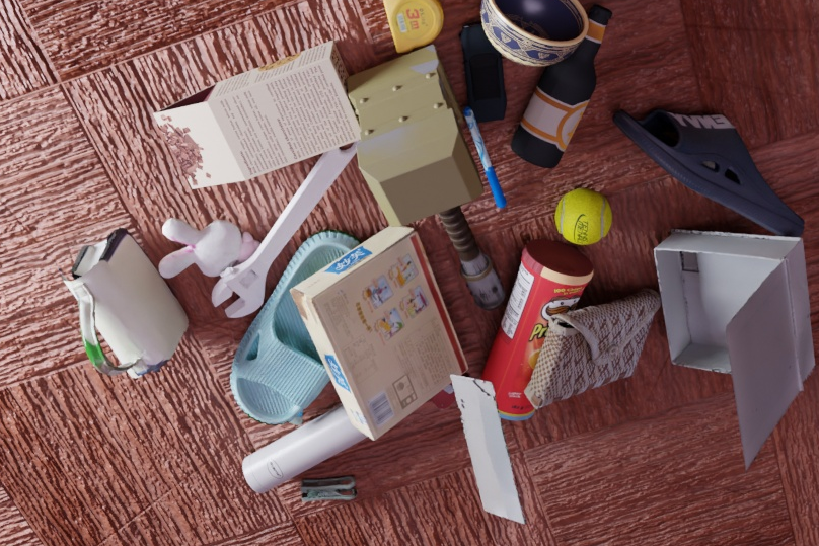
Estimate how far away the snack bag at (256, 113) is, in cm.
100.7
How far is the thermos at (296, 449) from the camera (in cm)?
120.2
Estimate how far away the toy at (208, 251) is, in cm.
108.4
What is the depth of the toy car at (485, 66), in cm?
101.8
